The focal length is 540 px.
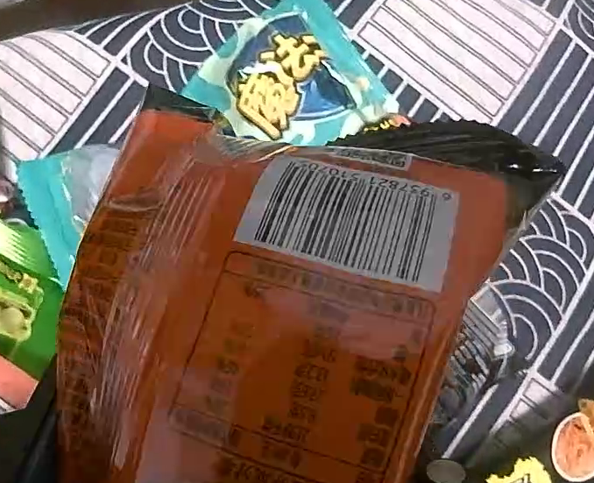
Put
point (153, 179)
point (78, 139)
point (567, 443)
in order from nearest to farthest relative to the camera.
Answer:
1. point (153, 179)
2. point (567, 443)
3. point (78, 139)

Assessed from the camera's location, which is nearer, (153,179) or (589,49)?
(153,179)

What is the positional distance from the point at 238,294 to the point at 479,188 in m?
0.046

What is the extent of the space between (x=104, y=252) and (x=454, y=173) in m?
0.066

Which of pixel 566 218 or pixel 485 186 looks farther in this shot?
pixel 566 218

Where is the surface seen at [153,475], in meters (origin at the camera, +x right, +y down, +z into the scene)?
(-0.022, 0.038, 0.079)

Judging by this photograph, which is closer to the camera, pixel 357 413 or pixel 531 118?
pixel 357 413

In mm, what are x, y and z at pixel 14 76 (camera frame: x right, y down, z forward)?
(-125, -76, 213)

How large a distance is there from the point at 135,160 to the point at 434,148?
2.44 inches

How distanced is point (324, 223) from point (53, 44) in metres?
0.189

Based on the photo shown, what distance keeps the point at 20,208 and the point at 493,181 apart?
0.531 feet

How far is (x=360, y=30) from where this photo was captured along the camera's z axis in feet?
0.738

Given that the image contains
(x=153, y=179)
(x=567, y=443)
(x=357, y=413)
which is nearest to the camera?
(x=357, y=413)

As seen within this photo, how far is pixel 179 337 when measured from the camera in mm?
85

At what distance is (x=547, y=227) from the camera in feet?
0.719

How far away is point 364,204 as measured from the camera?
9.1 cm

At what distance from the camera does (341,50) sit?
0.200 m

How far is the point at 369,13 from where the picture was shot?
0.225m

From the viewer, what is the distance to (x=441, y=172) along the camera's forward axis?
94mm

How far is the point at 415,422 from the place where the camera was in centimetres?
7.9

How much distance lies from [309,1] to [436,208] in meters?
0.148

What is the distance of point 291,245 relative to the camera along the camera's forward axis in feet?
0.289

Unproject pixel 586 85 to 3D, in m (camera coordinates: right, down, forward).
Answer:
(0.141, -0.072, 0.225)
